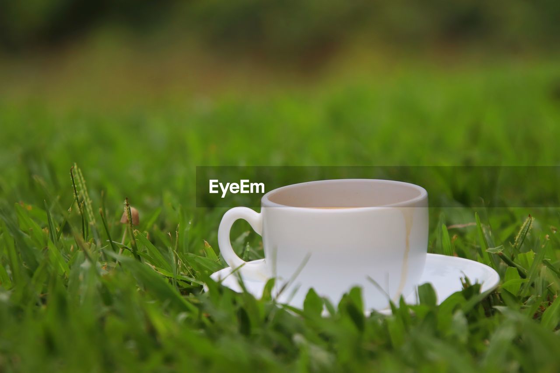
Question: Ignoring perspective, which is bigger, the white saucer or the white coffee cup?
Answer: white saucer

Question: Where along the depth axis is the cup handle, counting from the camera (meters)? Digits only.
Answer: 0.471

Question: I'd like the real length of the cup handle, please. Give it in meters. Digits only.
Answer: 0.035

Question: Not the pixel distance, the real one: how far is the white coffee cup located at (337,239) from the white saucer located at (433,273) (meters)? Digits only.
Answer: 0.074

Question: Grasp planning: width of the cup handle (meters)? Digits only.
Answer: 0.023

